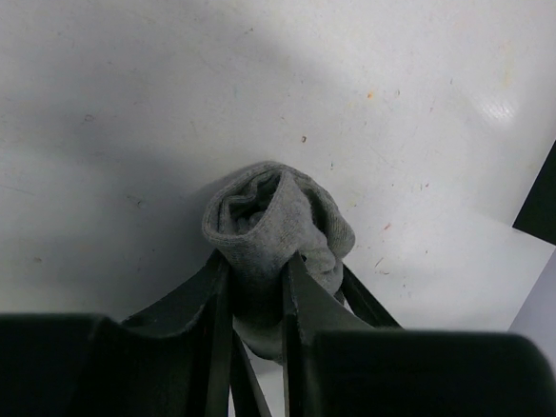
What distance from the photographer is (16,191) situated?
10.6 centimetres

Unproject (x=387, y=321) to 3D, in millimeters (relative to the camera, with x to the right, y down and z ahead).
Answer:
(45, 46, 151)

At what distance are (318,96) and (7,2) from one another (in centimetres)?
11.0

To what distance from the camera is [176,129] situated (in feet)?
0.42

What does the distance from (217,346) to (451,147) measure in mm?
225

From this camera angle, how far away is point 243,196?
151 millimetres

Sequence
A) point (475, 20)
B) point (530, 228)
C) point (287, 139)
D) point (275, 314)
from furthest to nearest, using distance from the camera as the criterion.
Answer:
point (530, 228), point (475, 20), point (287, 139), point (275, 314)

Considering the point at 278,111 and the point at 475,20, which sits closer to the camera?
the point at 278,111

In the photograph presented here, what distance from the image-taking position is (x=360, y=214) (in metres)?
0.22

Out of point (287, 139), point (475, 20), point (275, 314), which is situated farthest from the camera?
point (475, 20)

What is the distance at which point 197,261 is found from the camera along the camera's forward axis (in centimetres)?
15.7

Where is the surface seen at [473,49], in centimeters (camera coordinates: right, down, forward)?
(11.6, -9.4, 21.9)

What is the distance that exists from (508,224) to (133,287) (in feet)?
1.26

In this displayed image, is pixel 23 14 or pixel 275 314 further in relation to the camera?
pixel 275 314

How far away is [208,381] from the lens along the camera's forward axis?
0.234 ft

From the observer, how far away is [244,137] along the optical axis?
0.480ft

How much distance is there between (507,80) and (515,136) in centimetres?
6.6

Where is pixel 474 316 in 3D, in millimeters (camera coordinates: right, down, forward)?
(237, 130, 447)

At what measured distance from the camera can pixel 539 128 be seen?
331 mm

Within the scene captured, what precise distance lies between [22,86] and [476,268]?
1.325ft

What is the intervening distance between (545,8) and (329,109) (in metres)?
0.20

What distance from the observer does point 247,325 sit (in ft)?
0.44
